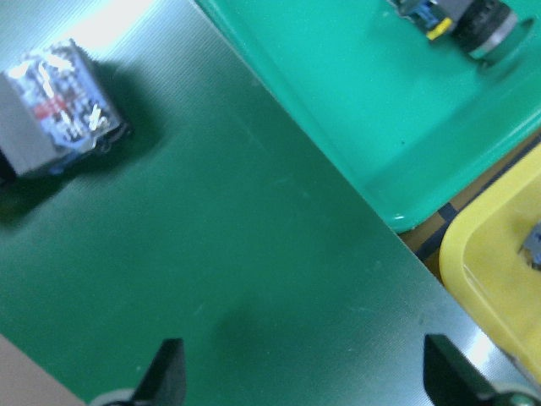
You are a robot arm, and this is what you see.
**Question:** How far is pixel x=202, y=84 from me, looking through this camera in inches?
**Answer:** Approximately 6.3 inches.

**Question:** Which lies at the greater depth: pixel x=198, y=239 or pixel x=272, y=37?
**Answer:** Pixel x=272, y=37.

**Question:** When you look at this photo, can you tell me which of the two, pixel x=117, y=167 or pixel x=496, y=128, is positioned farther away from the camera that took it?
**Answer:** Pixel x=496, y=128.

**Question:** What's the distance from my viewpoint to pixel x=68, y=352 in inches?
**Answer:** Approximately 6.6 inches.

